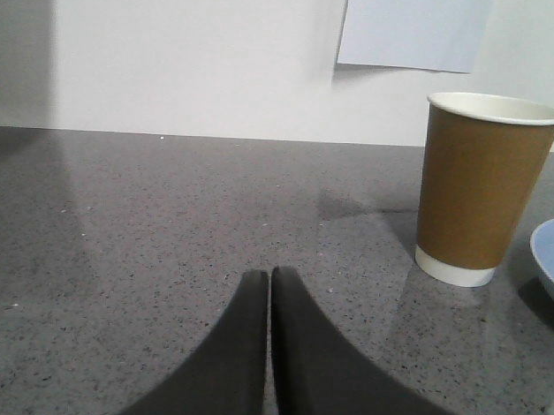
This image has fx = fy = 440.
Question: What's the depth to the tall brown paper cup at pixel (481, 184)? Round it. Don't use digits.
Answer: twenty-nine centimetres

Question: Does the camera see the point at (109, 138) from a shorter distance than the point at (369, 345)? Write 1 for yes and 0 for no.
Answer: 0

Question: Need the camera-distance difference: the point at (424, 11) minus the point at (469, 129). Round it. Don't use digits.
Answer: thirty centimetres

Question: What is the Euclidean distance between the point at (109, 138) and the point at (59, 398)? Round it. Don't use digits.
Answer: forty-five centimetres

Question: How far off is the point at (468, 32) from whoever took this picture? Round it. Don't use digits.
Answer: fifty-nine centimetres

